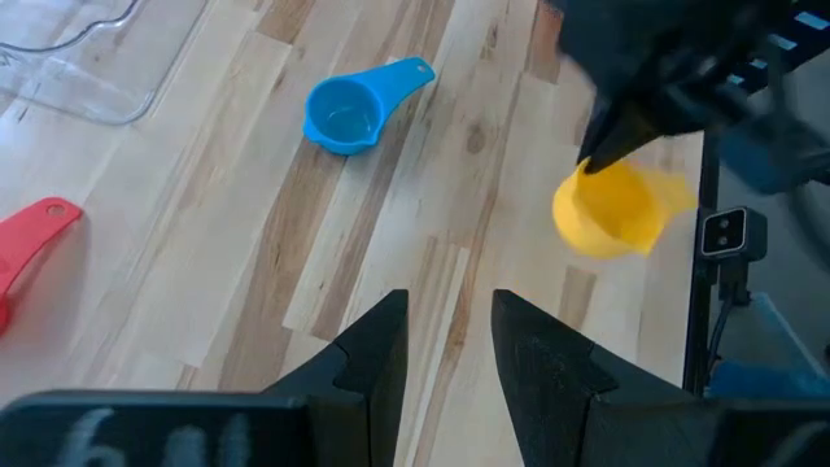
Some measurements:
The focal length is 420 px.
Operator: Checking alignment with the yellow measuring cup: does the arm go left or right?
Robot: Right
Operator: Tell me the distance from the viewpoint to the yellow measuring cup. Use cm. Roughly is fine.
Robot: 31 cm
